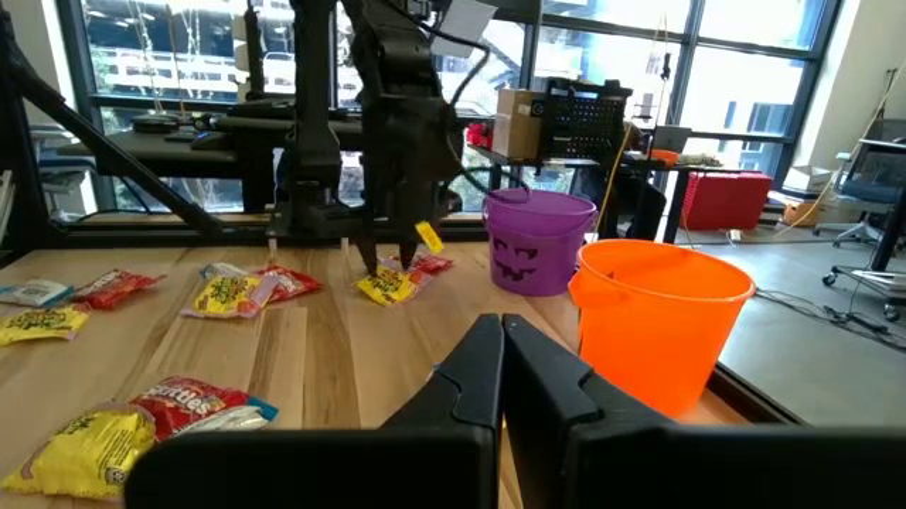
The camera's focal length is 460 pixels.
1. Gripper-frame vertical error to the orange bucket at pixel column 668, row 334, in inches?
down: 4.9 inches
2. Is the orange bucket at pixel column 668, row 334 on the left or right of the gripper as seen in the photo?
right
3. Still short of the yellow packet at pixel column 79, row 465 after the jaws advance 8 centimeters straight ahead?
yes
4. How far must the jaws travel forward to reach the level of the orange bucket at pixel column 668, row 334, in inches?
~8.3 inches
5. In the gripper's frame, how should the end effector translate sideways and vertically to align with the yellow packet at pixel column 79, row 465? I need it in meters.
left: 0.237 meters, down: 0.157 meters
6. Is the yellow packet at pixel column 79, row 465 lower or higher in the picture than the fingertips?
lower
